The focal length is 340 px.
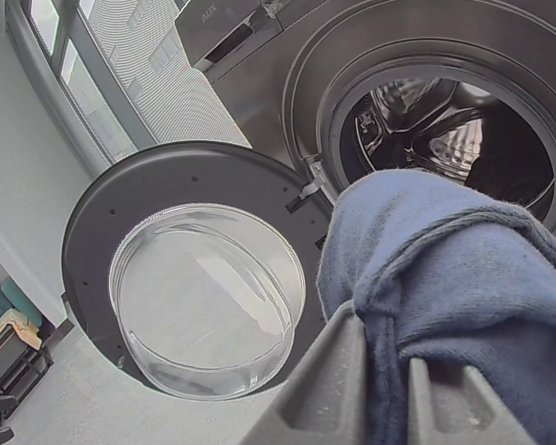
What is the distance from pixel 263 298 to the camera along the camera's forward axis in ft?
1.594

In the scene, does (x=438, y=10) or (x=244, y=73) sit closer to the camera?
(x=438, y=10)

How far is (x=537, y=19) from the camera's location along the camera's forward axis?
0.181 metres

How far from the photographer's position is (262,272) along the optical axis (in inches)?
18.26

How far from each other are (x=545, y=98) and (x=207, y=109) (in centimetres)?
190.7

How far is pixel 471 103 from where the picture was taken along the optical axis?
0.538 meters

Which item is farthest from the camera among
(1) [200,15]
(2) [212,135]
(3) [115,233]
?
(2) [212,135]

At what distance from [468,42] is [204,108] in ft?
6.179

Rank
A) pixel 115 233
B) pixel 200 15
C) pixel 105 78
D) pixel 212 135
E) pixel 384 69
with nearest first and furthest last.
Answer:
pixel 384 69 < pixel 200 15 < pixel 115 233 < pixel 212 135 < pixel 105 78

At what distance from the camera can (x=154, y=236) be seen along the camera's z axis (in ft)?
1.596

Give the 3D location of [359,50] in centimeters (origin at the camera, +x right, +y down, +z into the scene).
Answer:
(8.1, -18.1, 31.9)

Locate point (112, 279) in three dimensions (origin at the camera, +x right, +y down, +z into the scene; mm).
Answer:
(-247, 92, 514)

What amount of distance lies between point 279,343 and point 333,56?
0.411 meters

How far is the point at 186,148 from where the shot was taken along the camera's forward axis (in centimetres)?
47.0

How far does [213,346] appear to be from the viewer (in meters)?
0.554

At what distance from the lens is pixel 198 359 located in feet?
1.856

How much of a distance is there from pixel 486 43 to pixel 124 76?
2678mm

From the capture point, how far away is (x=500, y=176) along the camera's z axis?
0.499 meters

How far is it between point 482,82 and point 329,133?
0.716ft

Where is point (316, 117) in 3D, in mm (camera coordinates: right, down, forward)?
(48, -139, 434)

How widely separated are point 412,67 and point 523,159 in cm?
33.4

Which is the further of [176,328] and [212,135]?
[212,135]
